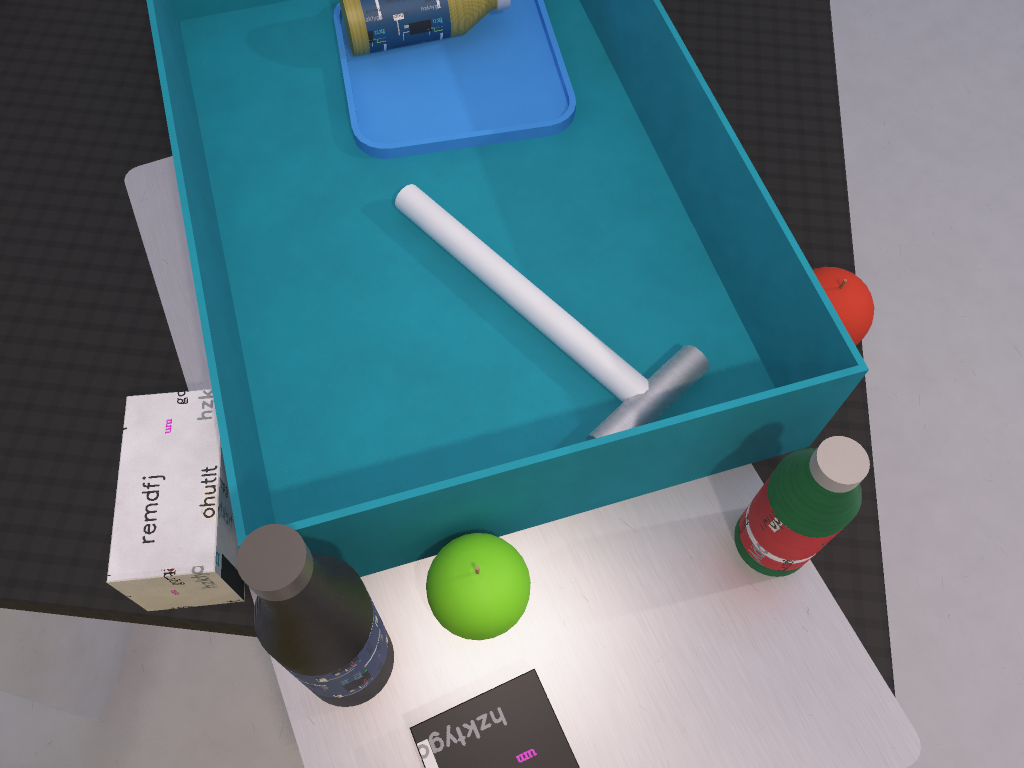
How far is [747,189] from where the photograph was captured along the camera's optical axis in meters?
0.644

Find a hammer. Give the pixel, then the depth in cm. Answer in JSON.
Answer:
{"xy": [560, 323], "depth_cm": 67.8}

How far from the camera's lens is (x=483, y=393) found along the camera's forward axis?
0.677 metres

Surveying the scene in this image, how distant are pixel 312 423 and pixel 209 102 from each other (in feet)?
1.160

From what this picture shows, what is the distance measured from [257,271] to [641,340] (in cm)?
32.1

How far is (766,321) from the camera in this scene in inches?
26.34

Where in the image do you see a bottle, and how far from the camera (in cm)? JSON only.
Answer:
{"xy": [802, 506], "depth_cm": 52.3}

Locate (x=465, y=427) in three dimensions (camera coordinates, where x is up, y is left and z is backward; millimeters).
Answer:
(-33, 35, -663)

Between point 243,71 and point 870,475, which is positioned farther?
point 243,71

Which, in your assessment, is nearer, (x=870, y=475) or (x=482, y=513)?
(x=482, y=513)

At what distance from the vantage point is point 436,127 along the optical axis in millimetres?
801

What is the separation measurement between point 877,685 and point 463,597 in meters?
0.284

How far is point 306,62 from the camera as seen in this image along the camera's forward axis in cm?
84.2

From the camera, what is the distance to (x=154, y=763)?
1244mm

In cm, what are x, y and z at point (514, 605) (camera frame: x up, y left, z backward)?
(-14.0, -0.2, -55.4)

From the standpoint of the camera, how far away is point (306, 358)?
2.260 feet

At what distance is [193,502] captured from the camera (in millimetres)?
557

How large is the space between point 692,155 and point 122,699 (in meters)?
1.119

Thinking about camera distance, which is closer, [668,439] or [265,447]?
[668,439]
